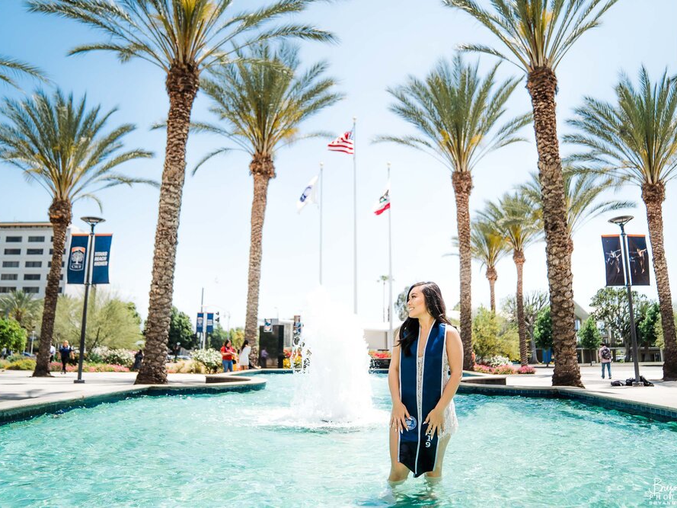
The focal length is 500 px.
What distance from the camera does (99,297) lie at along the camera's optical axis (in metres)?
34.2

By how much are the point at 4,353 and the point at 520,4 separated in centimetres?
4259

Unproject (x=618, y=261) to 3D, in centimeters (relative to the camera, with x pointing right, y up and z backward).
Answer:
(900, -25, -1581)

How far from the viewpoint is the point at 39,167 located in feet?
65.7

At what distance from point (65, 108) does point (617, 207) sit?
92.0 ft

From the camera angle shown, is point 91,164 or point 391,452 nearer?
point 391,452

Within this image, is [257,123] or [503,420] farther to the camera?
[257,123]

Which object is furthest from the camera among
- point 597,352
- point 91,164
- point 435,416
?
point 597,352

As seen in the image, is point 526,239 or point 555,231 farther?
point 526,239

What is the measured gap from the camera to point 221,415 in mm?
9346

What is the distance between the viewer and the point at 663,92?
59.9ft

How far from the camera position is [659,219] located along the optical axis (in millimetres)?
19377

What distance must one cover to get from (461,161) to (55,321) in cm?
2774

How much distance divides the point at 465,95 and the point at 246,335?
14.4 meters

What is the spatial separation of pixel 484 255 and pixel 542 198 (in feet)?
75.5

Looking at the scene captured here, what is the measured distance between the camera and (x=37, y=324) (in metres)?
59.2

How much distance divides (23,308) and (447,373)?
68.2 m

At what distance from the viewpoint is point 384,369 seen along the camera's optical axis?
28557 millimetres

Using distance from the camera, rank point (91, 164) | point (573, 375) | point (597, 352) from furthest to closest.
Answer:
1. point (597, 352)
2. point (91, 164)
3. point (573, 375)

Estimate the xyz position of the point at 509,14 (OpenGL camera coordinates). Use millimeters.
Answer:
(5045, 7090, -14607)

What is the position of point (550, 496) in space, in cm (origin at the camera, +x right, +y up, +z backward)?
(174, -199, -405)

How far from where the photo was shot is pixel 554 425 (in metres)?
8.08

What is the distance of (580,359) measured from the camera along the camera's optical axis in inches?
1886
